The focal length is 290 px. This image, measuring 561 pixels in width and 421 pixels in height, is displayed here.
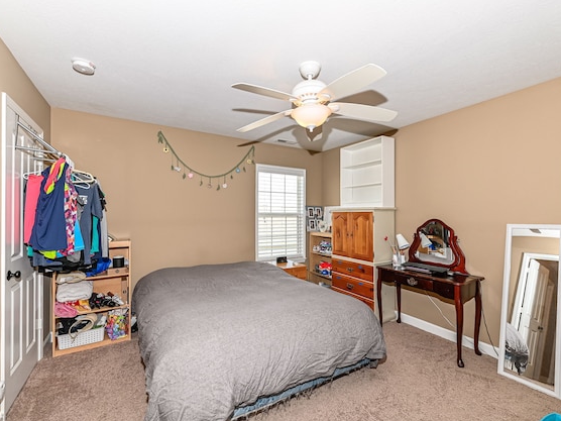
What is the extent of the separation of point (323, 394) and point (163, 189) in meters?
2.99

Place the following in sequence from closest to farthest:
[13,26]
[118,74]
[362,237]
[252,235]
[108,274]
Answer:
[13,26], [118,74], [108,274], [362,237], [252,235]

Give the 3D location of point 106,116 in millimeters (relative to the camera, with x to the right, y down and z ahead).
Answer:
(-2086, -1124, 3461)

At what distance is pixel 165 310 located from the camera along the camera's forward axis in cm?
223

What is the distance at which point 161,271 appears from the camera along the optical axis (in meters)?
3.44

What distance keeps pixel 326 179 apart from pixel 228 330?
3.72m

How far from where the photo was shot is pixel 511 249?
2.71 m

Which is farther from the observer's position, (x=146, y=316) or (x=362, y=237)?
(x=362, y=237)

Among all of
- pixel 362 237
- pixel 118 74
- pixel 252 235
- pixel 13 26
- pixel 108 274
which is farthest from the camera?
pixel 252 235

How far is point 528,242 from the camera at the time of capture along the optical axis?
8.58 ft

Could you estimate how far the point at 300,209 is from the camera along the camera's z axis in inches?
197

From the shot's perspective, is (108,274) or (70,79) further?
(108,274)

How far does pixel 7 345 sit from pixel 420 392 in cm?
308

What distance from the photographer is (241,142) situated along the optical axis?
4.43 m

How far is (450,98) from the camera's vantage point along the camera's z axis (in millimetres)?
2879

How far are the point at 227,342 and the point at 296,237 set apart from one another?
3242 millimetres

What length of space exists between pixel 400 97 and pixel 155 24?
2.22m

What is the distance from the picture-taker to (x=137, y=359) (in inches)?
109

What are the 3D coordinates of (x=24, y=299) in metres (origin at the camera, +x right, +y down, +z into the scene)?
(-2.10, 0.73, 2.37)

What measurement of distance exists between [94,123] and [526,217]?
15.3 ft

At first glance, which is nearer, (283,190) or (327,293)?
(327,293)

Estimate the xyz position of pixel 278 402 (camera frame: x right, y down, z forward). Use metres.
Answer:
(-0.01, 1.42, 2.14)

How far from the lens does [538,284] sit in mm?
2510
